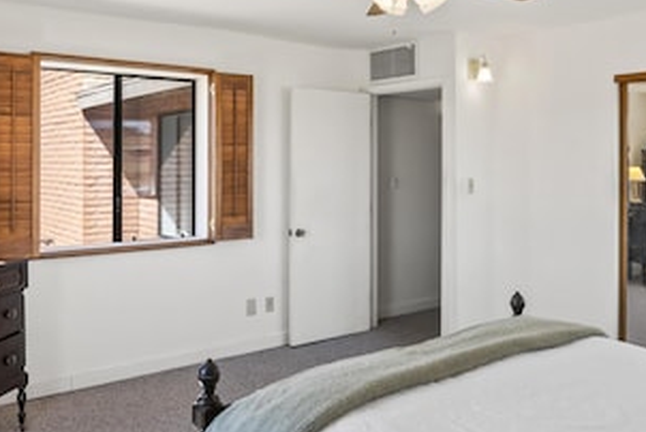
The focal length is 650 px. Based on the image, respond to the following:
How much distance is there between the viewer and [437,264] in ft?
20.8

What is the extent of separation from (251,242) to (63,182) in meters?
1.42

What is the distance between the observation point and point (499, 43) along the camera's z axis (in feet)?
15.2

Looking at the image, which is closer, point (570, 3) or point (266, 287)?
point (570, 3)

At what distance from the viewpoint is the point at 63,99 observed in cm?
450

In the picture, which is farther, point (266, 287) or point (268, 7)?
point (266, 287)

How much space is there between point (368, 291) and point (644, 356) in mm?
3064

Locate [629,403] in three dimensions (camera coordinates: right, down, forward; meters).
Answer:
(0.91, 0.55, 2.04)

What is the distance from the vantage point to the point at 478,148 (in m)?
4.71

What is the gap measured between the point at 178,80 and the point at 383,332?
8.50 feet

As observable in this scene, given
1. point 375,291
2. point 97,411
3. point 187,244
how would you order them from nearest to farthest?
point 97,411 → point 187,244 → point 375,291

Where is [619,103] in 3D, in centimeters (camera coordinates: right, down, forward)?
(187, -72, 415)

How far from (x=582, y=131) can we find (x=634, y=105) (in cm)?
35

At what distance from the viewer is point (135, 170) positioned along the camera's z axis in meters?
4.66

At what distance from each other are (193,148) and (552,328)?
287 centimetres

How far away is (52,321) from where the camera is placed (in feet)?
12.8

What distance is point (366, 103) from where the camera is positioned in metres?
5.22

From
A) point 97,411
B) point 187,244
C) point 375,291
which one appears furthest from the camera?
point 375,291

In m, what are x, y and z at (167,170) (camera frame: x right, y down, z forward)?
(-1.15, -0.35, 4.76)

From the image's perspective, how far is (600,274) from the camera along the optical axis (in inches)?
170

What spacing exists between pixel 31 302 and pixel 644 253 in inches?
147

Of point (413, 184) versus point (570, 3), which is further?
point (413, 184)

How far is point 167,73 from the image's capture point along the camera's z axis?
14.1ft
